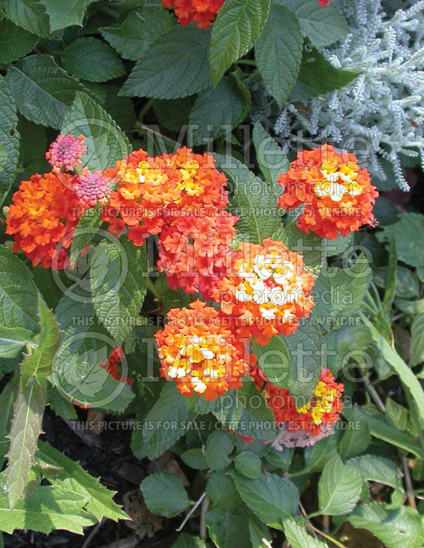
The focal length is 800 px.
The distance from the camera to the green leaf at pixel column 25, row 435 is 315 mm.
